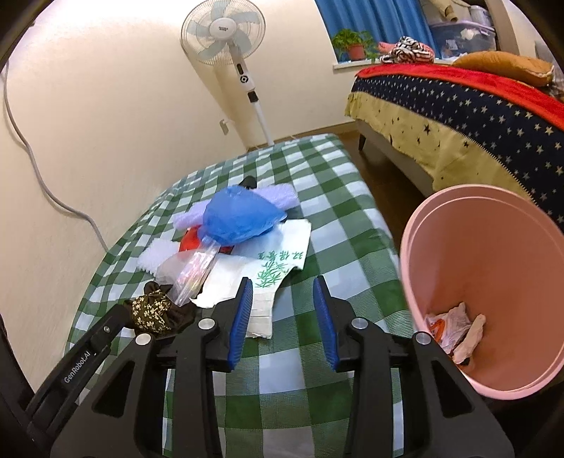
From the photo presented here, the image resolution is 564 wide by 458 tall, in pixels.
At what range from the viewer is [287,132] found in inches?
54.38

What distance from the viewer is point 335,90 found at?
1.192m

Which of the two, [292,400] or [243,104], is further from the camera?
[243,104]

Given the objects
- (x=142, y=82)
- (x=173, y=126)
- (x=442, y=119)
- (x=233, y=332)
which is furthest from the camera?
(x=173, y=126)

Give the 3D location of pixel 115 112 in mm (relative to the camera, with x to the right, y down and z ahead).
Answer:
(-437, -313, 376)

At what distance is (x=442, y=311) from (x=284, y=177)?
1.309 ft

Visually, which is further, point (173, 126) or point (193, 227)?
point (173, 126)

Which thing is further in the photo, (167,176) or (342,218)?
(167,176)

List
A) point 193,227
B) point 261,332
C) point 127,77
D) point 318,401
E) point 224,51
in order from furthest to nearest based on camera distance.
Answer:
point 224,51
point 127,77
point 193,227
point 261,332
point 318,401

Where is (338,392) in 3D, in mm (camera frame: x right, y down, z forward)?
(35, 98, 102)

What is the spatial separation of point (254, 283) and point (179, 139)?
0.734 metres

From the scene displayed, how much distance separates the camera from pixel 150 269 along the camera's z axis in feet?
0.830

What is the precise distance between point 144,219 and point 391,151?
0.760 meters

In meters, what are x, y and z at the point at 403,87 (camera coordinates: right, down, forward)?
(0.318, -0.375, 0.402)

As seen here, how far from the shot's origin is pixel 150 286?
190 millimetres

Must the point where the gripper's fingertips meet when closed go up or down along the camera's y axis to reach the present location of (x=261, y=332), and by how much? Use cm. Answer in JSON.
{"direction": "down", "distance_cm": 3.5}

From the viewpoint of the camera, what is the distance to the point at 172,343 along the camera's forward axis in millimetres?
68

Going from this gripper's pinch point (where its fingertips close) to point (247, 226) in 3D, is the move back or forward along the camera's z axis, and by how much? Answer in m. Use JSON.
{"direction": "forward", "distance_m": 0.055}

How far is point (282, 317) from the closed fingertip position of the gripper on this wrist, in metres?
0.042

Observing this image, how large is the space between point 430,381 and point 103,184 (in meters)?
0.558

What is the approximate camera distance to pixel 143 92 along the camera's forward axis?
48.2cm

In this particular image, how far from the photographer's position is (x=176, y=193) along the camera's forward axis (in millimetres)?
466

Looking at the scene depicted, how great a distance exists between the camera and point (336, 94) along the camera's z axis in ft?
3.968

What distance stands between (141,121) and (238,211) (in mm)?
579

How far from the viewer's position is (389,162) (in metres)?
0.945

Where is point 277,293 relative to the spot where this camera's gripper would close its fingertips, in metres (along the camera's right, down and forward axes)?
(-0.005, 0.016, 0.049)

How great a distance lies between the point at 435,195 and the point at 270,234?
0.198m
